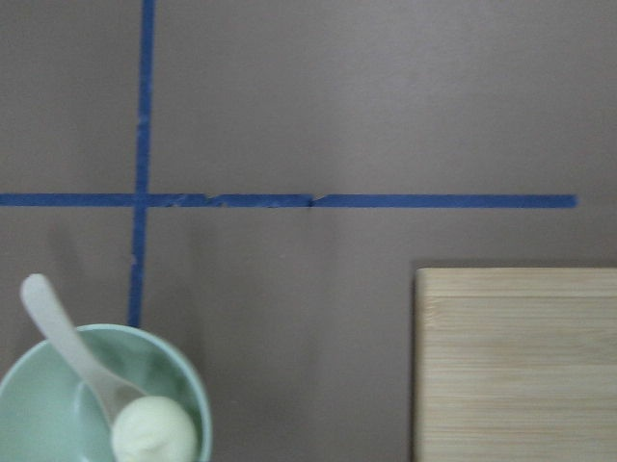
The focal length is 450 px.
Looking through the camera, pixel (x=33, y=285) is about 25.6 centimeters away.
Pixel (x=136, y=166) sits 33.6 centimeters from the camera.
The estimated distance from pixel (x=374, y=266) to pixel (x=136, y=166) is 19.3 centimeters.
In camera coordinates, pixel (x=251, y=41) has a depth of 34.1 centimeters.
The distance between the lens and pixel (x=546, y=217) is 32.9 centimeters.
Pixel (x=374, y=266) lies at roughly 32.8 centimeters from the camera.
